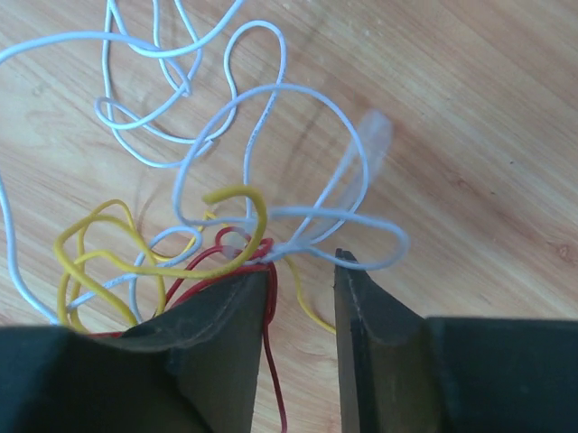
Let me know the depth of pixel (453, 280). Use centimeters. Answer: Estimated at 16.6 centimeters.
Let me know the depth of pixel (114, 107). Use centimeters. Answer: Estimated at 16.6 centimeters.
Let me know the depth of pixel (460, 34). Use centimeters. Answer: Estimated at 13.8 centimeters.
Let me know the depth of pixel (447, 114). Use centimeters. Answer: Estimated at 14.6 centimeters.
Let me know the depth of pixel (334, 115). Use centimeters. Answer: Estimated at 15.3 centimeters.
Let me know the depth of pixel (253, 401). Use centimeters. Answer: Estimated at 11.9 centimeters.
